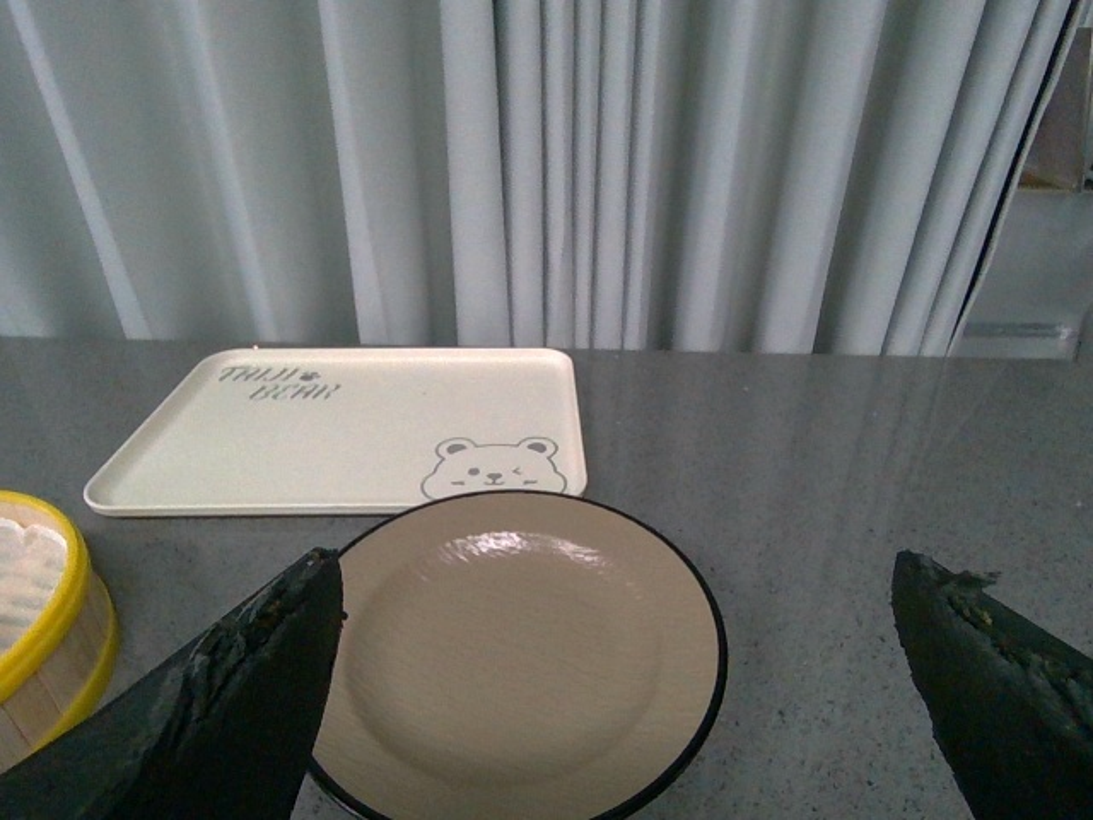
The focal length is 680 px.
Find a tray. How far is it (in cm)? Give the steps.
Pixel: (344, 436)
Endpoints: (133, 433), (579, 428)
Apparent span = √((579 - 133)² + (433 - 428)²) = 446 px
True span ≈ 38.2 cm
Distance = focal length · true span / apparent span = 680 · 38.2 / 446 = 58.2 cm
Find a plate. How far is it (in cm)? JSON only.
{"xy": [514, 656], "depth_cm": 37.0}
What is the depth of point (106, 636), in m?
0.379
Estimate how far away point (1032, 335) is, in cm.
76.9
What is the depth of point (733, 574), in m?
0.446
